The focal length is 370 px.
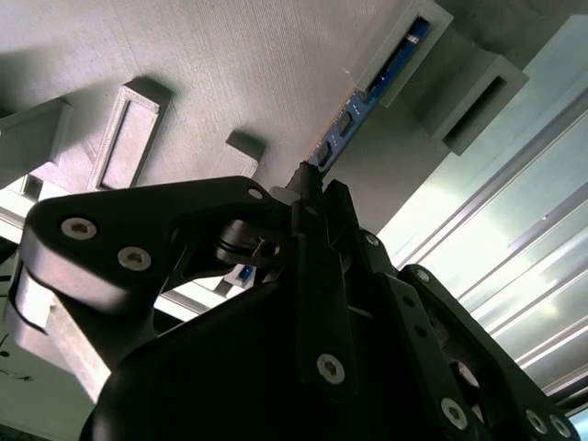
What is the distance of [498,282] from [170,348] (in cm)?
20.6

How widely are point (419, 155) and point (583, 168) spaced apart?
8.3 centimetres

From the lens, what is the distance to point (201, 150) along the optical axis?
17.1cm

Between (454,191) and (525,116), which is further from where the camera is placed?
(454,191)

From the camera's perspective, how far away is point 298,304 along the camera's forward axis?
3.09 inches

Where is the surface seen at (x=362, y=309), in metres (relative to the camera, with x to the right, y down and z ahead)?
(0.019, 0.025, 0.099)

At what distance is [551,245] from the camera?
198mm

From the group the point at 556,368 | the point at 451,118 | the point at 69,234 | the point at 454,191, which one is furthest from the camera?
the point at 556,368

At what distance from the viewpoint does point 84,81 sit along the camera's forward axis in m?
0.158

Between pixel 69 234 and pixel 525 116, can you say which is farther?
pixel 525 116

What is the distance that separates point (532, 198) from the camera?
183 millimetres

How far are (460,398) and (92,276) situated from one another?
0.247 feet

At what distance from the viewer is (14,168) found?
15.2 centimetres

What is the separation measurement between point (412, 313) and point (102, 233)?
0.073 m

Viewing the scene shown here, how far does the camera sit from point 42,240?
2.68 inches

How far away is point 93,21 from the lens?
0.474ft

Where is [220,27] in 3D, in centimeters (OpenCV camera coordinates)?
(-2.8, -7.5, 14.3)

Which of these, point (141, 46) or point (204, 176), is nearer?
point (141, 46)

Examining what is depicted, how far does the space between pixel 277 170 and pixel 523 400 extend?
12.7cm

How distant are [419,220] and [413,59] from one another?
0.091 m

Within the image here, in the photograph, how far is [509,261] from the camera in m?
0.204

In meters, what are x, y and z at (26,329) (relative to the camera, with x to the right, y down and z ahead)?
(-0.059, 0.025, 0.079)

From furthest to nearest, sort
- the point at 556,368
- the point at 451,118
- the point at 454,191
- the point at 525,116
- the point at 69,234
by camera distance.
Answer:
1. the point at 556,368
2. the point at 454,191
3. the point at 525,116
4. the point at 451,118
5. the point at 69,234
